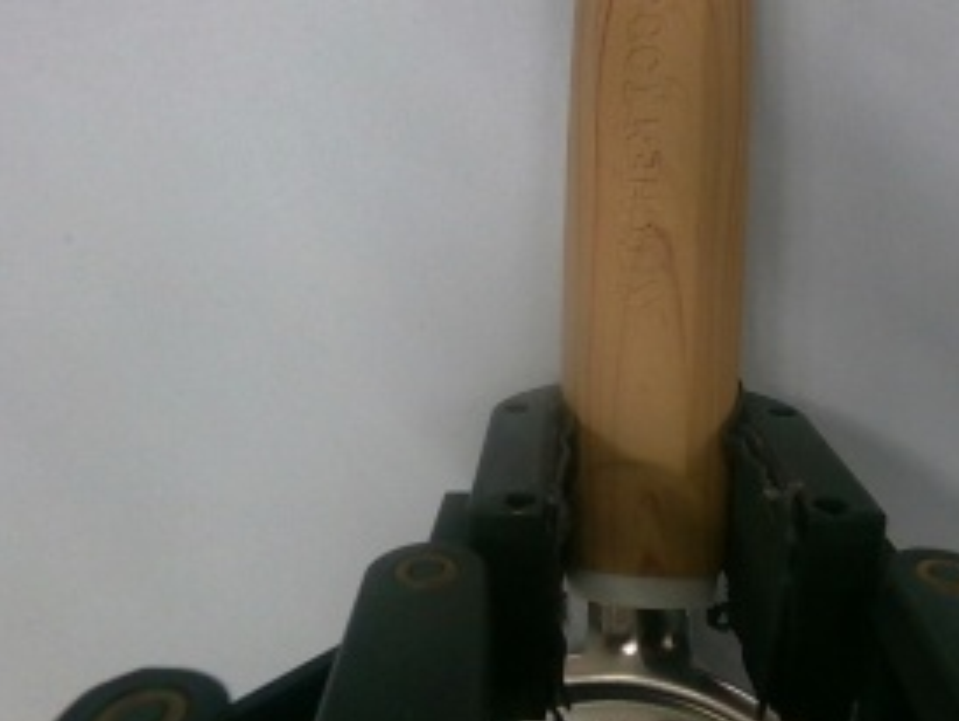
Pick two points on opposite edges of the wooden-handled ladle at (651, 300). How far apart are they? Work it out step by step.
Actual size: about 2.1 cm
Edge pixels: (566, 298), (741, 304)
Size in the image = sqrt((741 - 566)^2 + (304 - 298)^2) = 175 px
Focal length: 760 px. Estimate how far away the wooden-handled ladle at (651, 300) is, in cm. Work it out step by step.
Distance = focal length * actual size / size in the image = 760 * 2.1 / 175 = 9.1 cm
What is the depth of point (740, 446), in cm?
8.7
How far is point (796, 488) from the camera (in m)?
0.076
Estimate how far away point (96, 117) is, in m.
0.120
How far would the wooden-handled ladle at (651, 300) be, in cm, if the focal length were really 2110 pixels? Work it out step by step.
Distance = focal length * actual size / size in the image = 2110 * 2.1 / 175 = 25.3 cm
